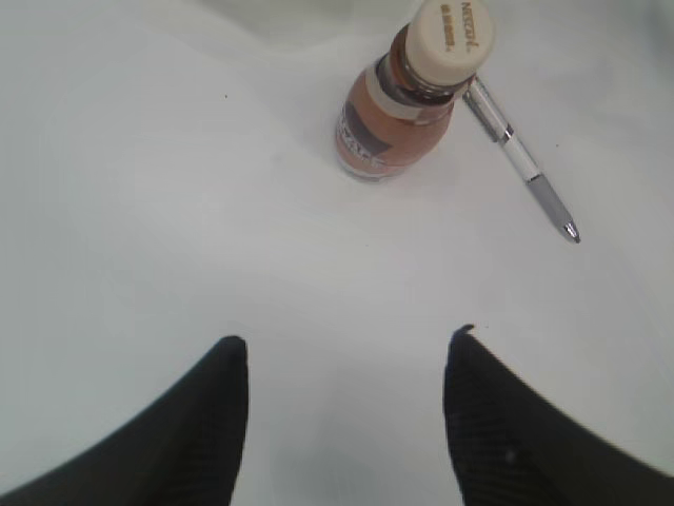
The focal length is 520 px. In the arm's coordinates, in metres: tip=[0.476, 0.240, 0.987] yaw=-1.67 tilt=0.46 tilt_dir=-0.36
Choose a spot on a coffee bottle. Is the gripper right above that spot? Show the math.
Coffee bottle: at (405, 100)
Spot straight below the gripper: (299, 309)
Offset right in the picture ≈ 0.040 m
Offset up in the picture ≈ 0.101 m
Picture right, in the arm's axes = (cos(yaw), sin(yaw)) = (cos(-1.67), sin(-1.67)) = (-0.099, -0.995)
Picture up, in the arm's axes = (-sin(yaw), cos(yaw)) = (0.995, -0.099)
Move = offset right × picture right + offset up × picture up = 0.040 × (-0.099, -0.995) + 0.101 × (0.995, -0.099) = (0.097, -0.050) m
Goal = tip + move = (0.476, 0.240) + (0.097, -0.050) = (0.573, 0.190) m
Distance to move = √(0.097² + (-0.050)²) = 0.109 m
Lined up (within 0.02 m)? 0.109 ≥ 0.02, so no
